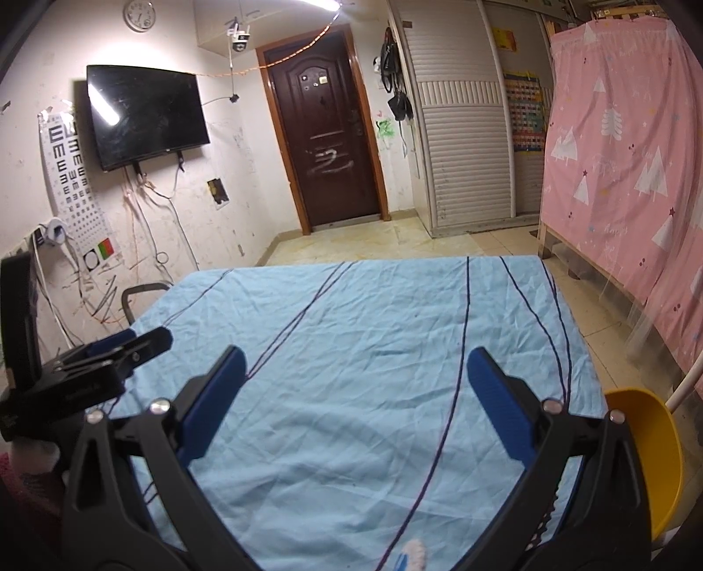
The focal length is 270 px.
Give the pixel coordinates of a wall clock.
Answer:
(140, 15)

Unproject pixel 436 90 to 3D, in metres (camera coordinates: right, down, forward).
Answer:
(0.580, -1.336, 1.541)

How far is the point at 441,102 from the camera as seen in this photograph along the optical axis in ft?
5.21

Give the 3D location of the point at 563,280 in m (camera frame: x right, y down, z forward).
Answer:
(1.264, 0.023, 1.295)

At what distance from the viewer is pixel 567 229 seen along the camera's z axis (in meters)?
1.18

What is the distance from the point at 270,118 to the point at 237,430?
8.868 ft

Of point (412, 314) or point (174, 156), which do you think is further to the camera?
point (174, 156)

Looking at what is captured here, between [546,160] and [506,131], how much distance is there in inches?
22.63

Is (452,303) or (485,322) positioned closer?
(485,322)

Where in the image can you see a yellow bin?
(645, 442)

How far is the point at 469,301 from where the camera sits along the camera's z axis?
0.799 feet

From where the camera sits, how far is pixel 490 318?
21.7 cm

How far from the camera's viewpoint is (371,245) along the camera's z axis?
2.26 meters

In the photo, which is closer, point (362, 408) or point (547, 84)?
point (362, 408)

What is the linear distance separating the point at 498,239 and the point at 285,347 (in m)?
2.10

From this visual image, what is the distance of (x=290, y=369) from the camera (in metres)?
0.22

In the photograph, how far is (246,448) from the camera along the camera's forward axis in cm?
15.3

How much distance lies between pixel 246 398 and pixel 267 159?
2655mm

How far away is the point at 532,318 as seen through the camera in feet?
0.67
